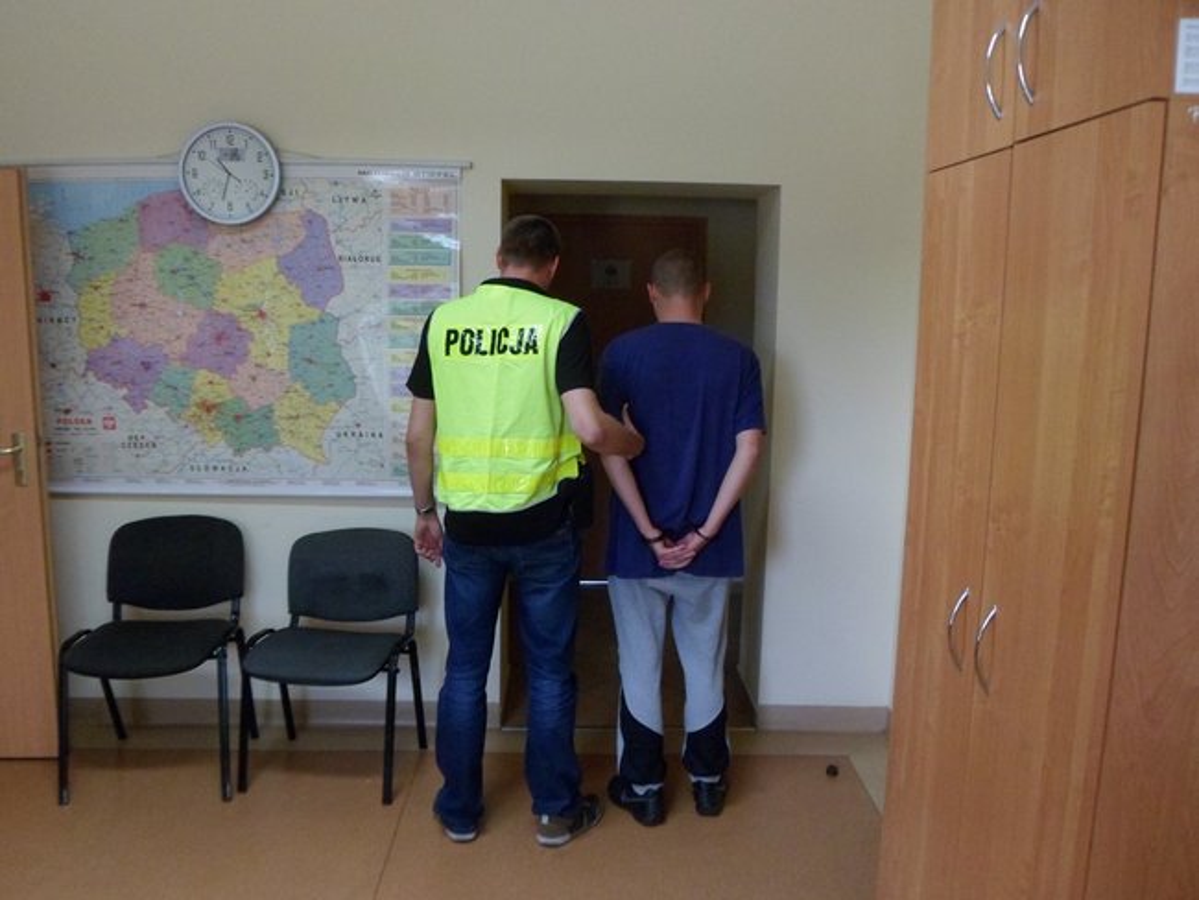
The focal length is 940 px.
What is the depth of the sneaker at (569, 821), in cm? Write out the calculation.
Edges: (536, 838), (602, 804)
Real size across the view ≈ 22.9 cm
Apparent size = √((602 − 536)² + (838 − 804)²) = 74 px
Distance from the camera = focal length × real size / apparent size = 940 × 22.9 / 74 = 290.9 cm
